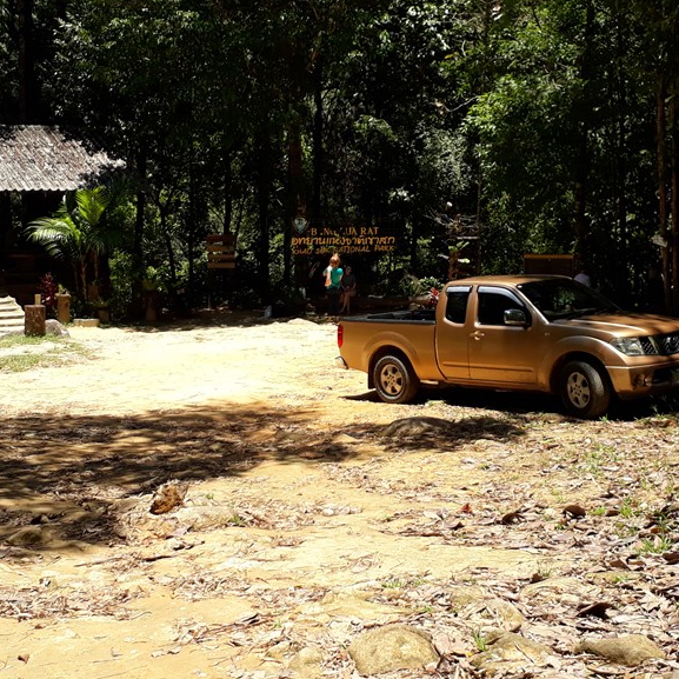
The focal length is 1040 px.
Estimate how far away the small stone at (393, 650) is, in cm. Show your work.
Edge pixels: (349, 655), (432, 642)
True span ≈ 37.0 cm
Apparent span = √((432 - 349)² + (655 - 642)²) = 84 px
Distance from the camera = focal length · true span / apparent span = 1040 · 37.0 / 84 = 458.1 cm
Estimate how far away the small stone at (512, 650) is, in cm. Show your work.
Edge pixels: (474, 656), (552, 651)
True span ≈ 34.4 cm
Apparent span = √((552 - 474)² + (656 - 651)²) = 78 px
Distance from the camera = focal length · true span / apparent span = 1040 · 34.4 / 78 = 458.7 cm
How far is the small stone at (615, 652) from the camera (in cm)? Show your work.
Edge pixels: (578, 650), (661, 650)
True span ≈ 35.7 cm
Apparent span = 661 - 578 = 83 px
Distance from the camera = focal length · true span / apparent span = 1040 · 35.7 / 83 = 447.3 cm
